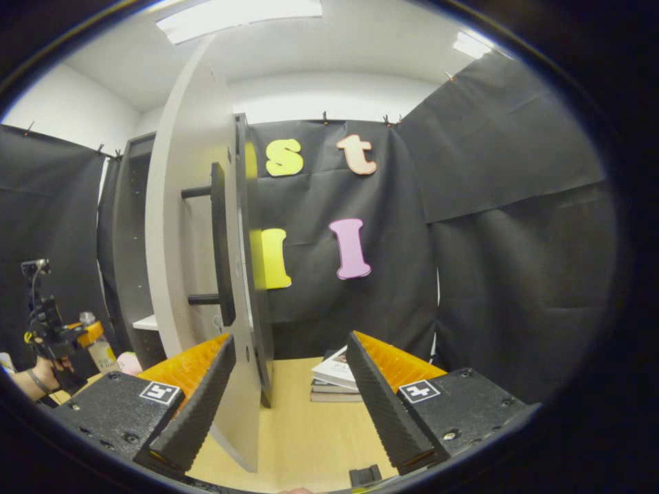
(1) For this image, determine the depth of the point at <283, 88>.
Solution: Around 117.0 cm.
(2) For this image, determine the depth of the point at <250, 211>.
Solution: Around 52.0 cm.
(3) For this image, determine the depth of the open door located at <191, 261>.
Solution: Around 16.1 cm.
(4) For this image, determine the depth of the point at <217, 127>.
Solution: Around 26.9 cm.
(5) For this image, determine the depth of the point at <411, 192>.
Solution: Around 104.3 cm.
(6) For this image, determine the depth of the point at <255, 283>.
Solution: Around 49.3 cm.
